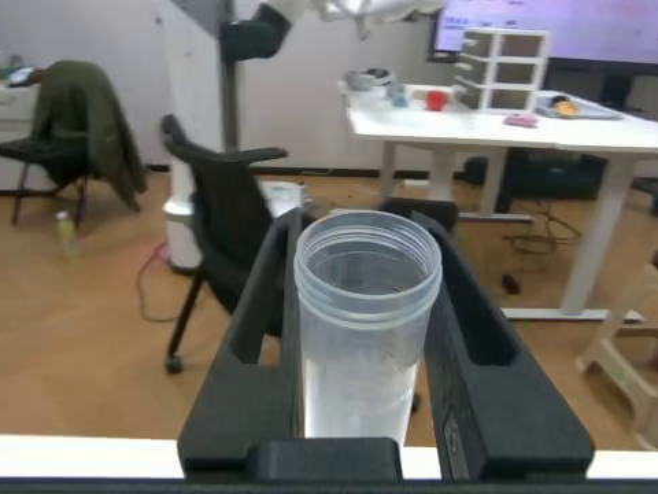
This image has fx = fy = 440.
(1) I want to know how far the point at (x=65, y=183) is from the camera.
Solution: The point at (x=65, y=183) sits 243 centimeters from the camera.
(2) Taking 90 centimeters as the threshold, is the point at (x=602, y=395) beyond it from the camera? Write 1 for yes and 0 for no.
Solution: 1
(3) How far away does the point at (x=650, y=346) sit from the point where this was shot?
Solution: The estimated depth of the point at (x=650, y=346) from the camera is 157 centimeters.
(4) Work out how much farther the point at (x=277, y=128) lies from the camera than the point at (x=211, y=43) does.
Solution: The extra depth of the point at (x=277, y=128) over the point at (x=211, y=43) is 146 centimeters.
